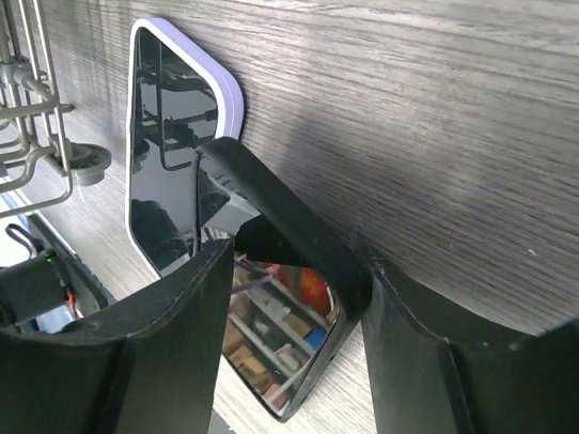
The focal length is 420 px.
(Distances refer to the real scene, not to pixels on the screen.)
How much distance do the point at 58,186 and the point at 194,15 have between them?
0.999 ft

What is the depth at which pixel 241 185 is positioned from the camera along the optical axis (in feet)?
0.436

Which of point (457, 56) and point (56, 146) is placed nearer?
point (457, 56)

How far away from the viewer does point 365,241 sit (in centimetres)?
14.7

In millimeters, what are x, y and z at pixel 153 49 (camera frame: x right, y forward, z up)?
(-61, 184, 74)

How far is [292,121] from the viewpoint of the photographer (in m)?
0.153

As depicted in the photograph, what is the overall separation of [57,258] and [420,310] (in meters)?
0.473

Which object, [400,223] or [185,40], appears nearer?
[400,223]

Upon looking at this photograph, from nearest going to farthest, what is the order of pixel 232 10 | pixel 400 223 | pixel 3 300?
pixel 400 223, pixel 232 10, pixel 3 300

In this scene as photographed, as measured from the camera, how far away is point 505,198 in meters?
0.107

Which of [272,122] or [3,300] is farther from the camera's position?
[3,300]

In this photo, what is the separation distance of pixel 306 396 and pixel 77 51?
25.0 centimetres

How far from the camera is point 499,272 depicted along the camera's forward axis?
4.56 inches

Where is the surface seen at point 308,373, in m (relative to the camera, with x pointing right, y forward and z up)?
(0.008, 0.172, -0.064)

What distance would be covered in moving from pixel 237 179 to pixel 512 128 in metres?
0.079

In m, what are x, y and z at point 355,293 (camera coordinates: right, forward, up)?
(0.020, 0.124, -0.023)

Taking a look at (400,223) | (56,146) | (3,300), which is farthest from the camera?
(3,300)

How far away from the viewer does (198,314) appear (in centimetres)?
10.6

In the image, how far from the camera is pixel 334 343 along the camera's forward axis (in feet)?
0.481

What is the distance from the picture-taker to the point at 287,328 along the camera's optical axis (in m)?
0.171

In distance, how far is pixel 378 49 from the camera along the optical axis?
0.388 feet

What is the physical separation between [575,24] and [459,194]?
4.8cm

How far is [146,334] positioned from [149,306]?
1.6 cm
